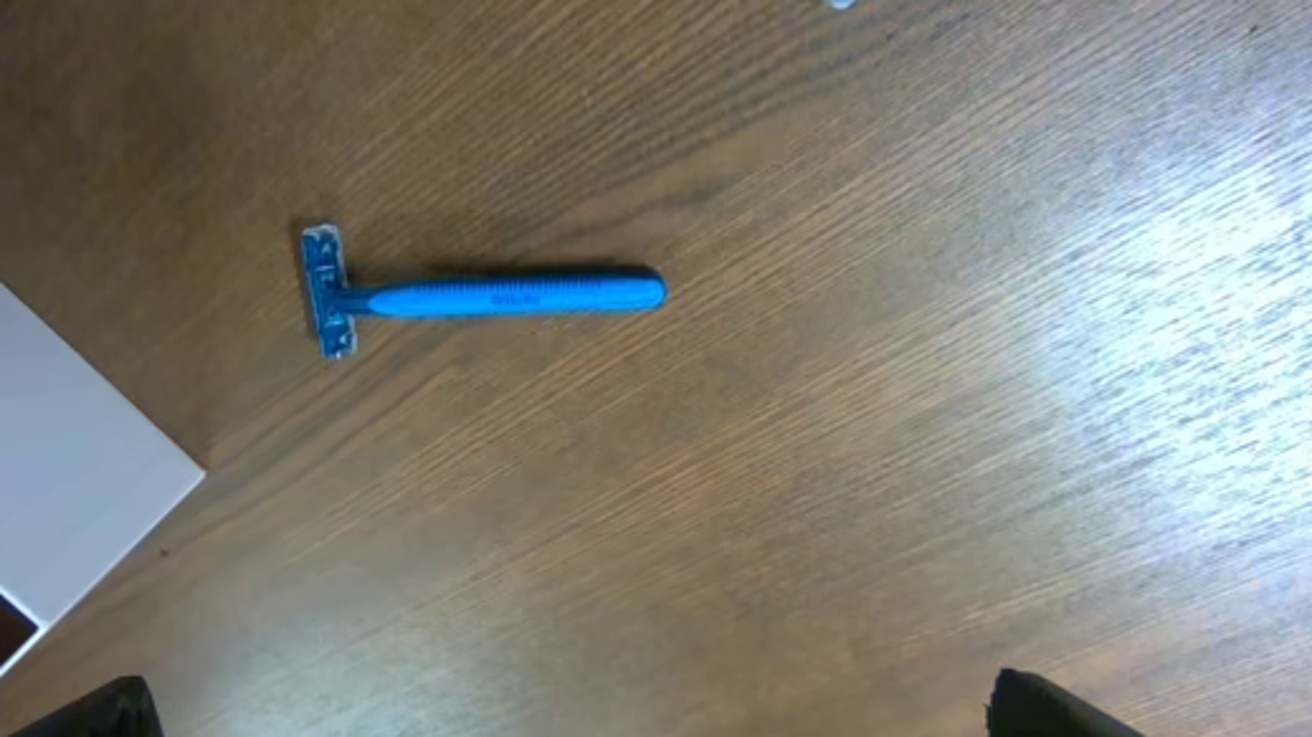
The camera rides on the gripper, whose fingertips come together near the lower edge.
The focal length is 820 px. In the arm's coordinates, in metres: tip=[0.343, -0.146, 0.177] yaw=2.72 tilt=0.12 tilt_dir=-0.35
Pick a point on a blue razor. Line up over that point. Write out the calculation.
Blue razor: pixel (626, 287)
Spot straight below the gripper: (629, 293)
Offset right in the picture ≈ -0.001 m
Offset up in the picture ≈ 0.002 m
Picture right, in the arm's axes = (cos(yaw), sin(yaw)) = (cos(2.72), sin(2.72)) = (-0.912, 0.409)
Picture up, in the arm's axes = (-sin(yaw), cos(yaw)) = (-0.409, -0.912)
Move = offset right · picture right + offset up · picture up = -0.001 · (-0.912, 0.409) + 0.002 · (-0.409, -0.912) = (0.000, -0.002) m
Goal = tip + move = (0.343, -0.146) + (0.000, -0.002) = (0.343, -0.148) m
Distance to move = √(0.000² + (-0.002)²) = 0.002 m
Lined up before the move (within 0.02 m)? 0.002 < 0.02, so yes
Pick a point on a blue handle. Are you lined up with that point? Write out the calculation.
Blue handle: pixel (553, 295)
Spot straight below the gripper: (629, 293)
Offset right in the picture ≈ -0.023 m
Offset up in the picture ≈ -0.002 m
Picture right, in the arm's axes = (cos(yaw), sin(yaw)) = (cos(2.72), sin(2.72)) = (-0.912, 0.409)
Picture up, in the arm's axes = (-sin(yaw), cos(yaw)) = (-0.409, -0.912)
Move = offset right · picture right + offset up · picture up = -0.023 · (-0.912, 0.409) + (-0.002) · (-0.409, -0.912) = (0.022, -0.008) m
Goal = tip + move = (0.343, -0.146) + (0.022, -0.008) = (0.365, -0.154) m
Distance to move = √(0.022² + (-0.008)²) = 0.023 m
Lined up (within 0.02 m)? 0.023 ≥ 0.02, so no
